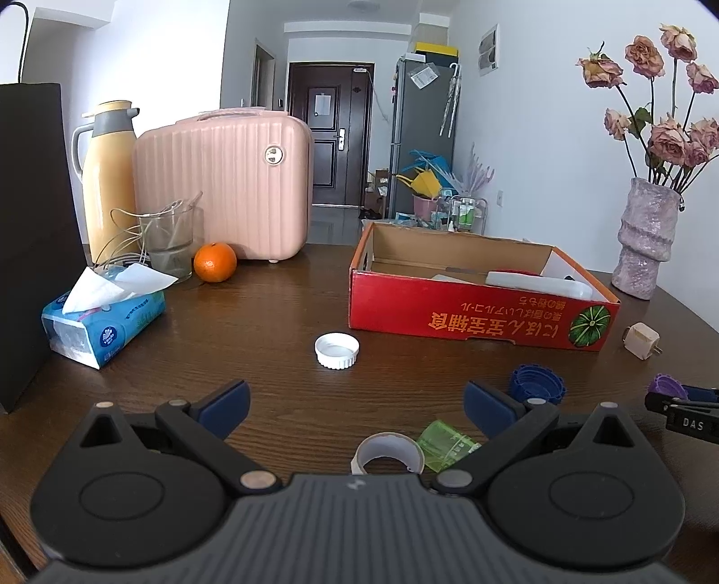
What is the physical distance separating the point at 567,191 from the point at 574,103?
1.229ft

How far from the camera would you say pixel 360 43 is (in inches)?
141.66

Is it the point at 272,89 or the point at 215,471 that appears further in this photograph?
the point at 272,89

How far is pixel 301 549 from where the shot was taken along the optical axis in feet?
0.13

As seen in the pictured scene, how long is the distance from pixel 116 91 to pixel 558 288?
136.03 inches

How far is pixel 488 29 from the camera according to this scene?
1.64 metres

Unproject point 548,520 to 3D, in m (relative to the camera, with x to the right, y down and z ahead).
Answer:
(0.033, 0.038, 0.042)

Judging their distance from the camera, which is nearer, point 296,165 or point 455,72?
point 296,165

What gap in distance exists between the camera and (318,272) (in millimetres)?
509

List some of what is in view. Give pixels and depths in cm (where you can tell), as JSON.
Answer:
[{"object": "pink case", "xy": [224, 189], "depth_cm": 45.9}, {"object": "glass", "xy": [168, 240]}, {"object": "green bottle", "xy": [446, 452], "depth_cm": 19.1}, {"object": "yellow flask", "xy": [110, 175], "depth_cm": 44.5}, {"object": "tissue pack", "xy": [101, 324], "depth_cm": 26.0}]

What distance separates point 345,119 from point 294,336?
179.36 inches

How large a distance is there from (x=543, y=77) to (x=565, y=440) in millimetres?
1711

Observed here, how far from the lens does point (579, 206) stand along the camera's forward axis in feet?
3.37

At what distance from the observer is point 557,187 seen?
1178 mm

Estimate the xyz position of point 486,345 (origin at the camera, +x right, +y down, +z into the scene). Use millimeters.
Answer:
(142, 51, 351)

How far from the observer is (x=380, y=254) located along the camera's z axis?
55.4 cm

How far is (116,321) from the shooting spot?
279 millimetres

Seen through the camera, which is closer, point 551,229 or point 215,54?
point 551,229
